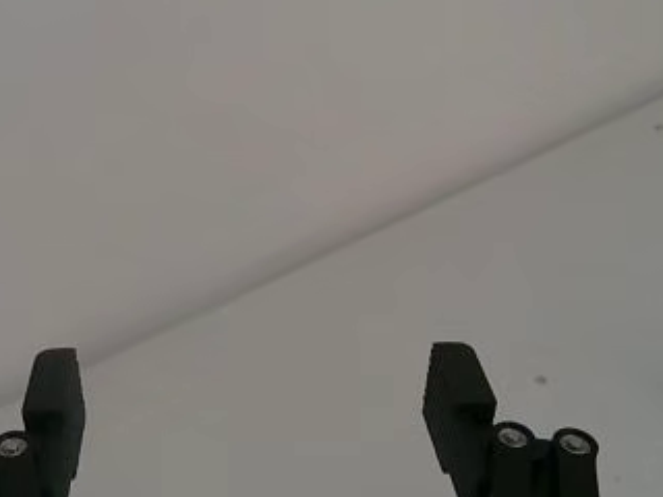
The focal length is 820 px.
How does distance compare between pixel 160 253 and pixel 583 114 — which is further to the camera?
pixel 583 114

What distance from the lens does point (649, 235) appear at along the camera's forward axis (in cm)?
47.3

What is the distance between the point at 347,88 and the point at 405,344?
156mm

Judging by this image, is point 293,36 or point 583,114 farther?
point 583,114

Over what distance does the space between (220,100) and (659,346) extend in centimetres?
24.1

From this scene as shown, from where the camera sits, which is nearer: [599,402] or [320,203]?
[599,402]

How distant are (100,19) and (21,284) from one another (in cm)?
13.8

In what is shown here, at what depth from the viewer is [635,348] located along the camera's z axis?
1.267 ft

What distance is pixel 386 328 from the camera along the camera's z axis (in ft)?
1.36

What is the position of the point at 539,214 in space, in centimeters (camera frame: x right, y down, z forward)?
(12.2, -2.0, 50.3)

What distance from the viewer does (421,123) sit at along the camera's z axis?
52.3 centimetres

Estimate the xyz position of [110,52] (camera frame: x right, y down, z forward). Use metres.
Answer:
(-0.105, -0.093, 0.380)

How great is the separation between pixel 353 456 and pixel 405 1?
0.870ft

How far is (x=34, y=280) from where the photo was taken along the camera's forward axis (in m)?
0.40

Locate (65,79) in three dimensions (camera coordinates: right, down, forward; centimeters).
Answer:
(-12.4, -7.9, 37.2)

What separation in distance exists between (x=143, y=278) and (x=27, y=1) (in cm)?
16.0

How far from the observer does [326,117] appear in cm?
47.1

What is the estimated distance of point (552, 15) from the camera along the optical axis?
1.861ft

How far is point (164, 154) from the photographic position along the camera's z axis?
0.42m

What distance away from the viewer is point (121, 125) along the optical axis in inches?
15.65

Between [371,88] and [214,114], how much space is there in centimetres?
10.4
